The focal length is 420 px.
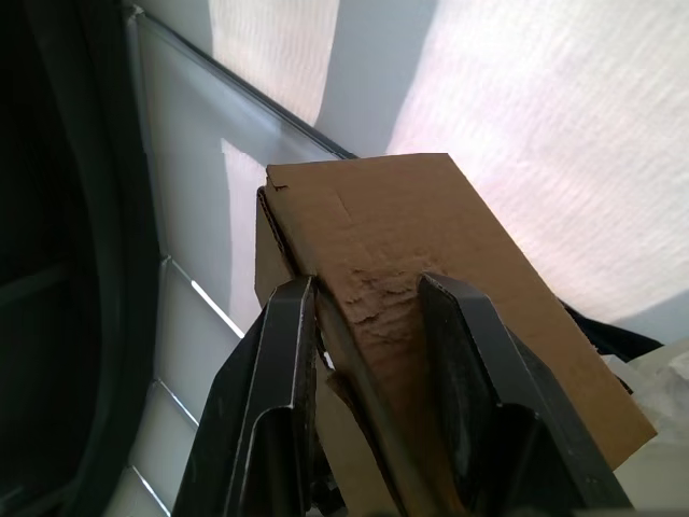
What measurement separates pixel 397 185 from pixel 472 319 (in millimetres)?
56

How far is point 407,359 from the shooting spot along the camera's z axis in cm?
9.9

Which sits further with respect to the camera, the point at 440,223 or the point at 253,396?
the point at 440,223

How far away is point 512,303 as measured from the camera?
0.115 meters

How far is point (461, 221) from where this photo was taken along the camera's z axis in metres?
0.123

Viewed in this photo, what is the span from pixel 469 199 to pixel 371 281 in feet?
0.140

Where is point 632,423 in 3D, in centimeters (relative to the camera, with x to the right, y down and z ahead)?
(7.4, 4.2, 10.5)

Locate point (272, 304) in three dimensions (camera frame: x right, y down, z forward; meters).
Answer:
(-0.013, 0.009, 0.082)

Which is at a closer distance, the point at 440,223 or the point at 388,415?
the point at 388,415

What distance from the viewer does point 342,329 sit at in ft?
0.335

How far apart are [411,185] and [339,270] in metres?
0.039

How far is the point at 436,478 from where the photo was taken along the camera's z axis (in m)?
0.083

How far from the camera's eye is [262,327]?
77mm

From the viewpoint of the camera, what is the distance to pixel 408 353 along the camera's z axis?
0.100m

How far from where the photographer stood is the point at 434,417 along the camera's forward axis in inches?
3.57

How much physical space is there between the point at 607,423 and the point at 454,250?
0.188 ft

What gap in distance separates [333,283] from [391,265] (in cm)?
2.0

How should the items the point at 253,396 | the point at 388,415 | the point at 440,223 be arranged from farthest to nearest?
1. the point at 440,223
2. the point at 388,415
3. the point at 253,396

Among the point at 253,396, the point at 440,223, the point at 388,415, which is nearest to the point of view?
the point at 253,396

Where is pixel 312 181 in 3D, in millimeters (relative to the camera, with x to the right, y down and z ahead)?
(-9, -23, 131)

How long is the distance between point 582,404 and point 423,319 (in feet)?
0.155

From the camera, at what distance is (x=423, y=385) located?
0.095 metres
